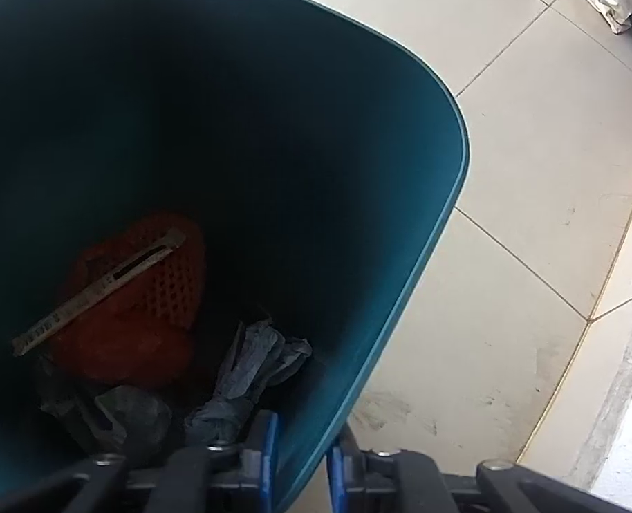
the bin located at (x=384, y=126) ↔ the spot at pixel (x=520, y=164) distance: 45.0 cm
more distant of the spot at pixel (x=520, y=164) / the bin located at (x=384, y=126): the spot at pixel (x=520, y=164)
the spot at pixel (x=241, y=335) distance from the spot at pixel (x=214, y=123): 16.5 cm
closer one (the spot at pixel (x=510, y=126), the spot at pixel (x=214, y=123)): the spot at pixel (x=214, y=123)
